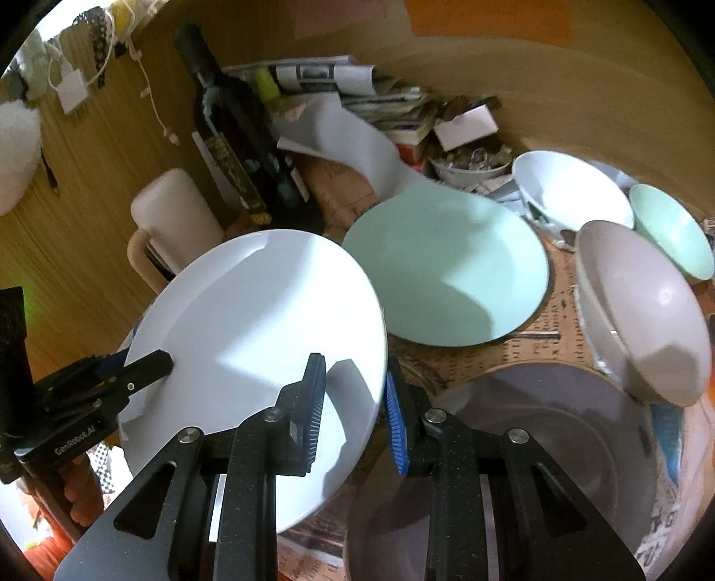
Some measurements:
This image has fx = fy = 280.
> Of the white bowl located at x=567, y=191 and the point at x=505, y=437, is the latter farther from the camera?
nope
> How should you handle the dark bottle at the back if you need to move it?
Grip it firmly around the body, keep it upright and move it slowly so it doesn't tip over.
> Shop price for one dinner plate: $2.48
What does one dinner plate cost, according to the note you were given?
One dinner plate costs $2.48.
> If I'm looking through this camera, how far away is the mint plate located at x=447, y=272 (cm)? Roughly is fine. Say it as you would aloud.
twenty-two centimetres
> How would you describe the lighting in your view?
The scene is fairly well lit, with soft shadows falling across the dishes.
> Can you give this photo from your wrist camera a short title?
Dishes on a cluttered table
